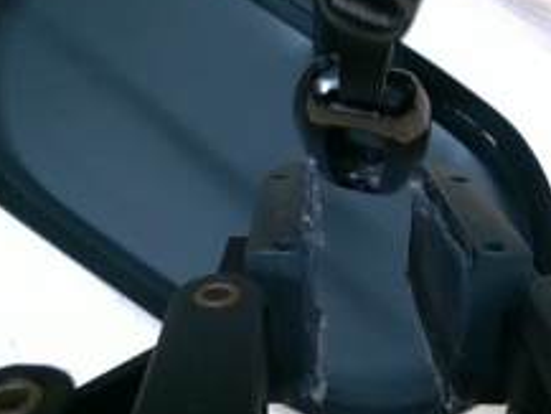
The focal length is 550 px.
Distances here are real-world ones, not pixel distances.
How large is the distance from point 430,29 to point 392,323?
144 millimetres

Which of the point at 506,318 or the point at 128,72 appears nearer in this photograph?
the point at 506,318

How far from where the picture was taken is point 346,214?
25.9 centimetres

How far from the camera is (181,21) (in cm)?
26.9

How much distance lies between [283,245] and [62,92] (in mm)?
229

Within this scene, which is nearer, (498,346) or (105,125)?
(498,346)

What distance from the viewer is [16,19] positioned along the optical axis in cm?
27.6

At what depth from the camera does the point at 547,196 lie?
22.8 centimetres

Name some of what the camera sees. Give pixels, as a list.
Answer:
- hanging black strap [361, 92]

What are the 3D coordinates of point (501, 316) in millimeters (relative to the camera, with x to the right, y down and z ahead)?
(31, 15, 74)

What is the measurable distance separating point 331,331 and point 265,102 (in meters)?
0.112

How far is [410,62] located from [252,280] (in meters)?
0.198

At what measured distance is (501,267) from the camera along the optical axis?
0.236ft

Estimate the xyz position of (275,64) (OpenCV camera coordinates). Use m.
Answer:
(0.000, -0.069, 0.265)

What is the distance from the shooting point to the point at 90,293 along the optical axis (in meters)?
0.268

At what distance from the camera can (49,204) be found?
0.885 ft

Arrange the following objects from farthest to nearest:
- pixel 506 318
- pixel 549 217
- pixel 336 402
pixel 336 402
pixel 549 217
pixel 506 318

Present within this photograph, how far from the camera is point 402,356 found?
254 mm
